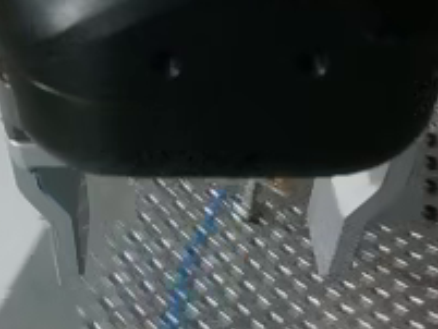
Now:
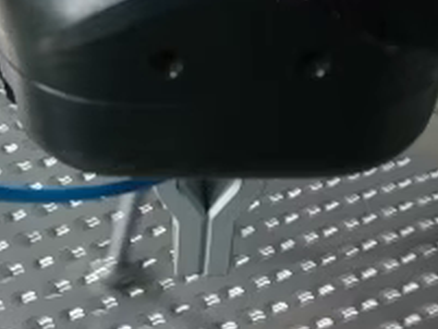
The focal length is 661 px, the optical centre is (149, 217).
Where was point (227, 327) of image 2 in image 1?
out of view
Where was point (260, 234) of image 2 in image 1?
out of view
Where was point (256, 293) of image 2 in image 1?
out of view
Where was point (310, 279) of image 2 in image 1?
out of view
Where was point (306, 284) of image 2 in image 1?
out of view
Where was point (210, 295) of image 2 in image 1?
out of view
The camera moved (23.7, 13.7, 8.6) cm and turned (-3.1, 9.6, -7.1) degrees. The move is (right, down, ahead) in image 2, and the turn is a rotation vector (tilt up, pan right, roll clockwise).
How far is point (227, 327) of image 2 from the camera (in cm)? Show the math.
Same point in image 1: out of view, so can't triangulate
Estimated depth: about 27.4 cm
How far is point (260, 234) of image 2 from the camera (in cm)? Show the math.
Same point in image 1: out of view, so can't triangulate
Estimated depth: about 31.4 cm
